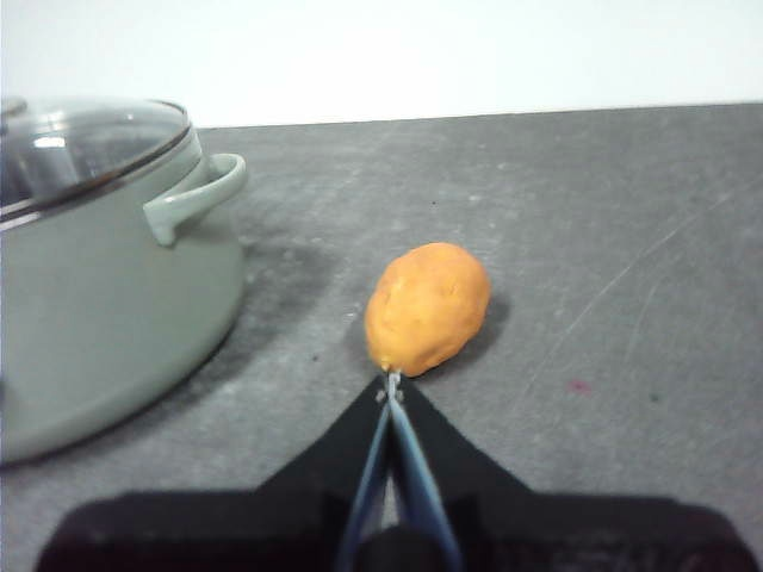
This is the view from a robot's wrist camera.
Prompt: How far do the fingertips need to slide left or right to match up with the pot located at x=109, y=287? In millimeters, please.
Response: left 138

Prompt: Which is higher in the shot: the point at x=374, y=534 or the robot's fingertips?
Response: the robot's fingertips

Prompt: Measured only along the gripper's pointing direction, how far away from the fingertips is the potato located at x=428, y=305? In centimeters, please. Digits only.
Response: 14.8

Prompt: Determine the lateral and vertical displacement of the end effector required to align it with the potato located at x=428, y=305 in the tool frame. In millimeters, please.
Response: right 21; down 42

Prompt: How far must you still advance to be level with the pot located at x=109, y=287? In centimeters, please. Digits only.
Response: 13.2

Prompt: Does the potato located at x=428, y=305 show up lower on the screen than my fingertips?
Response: no

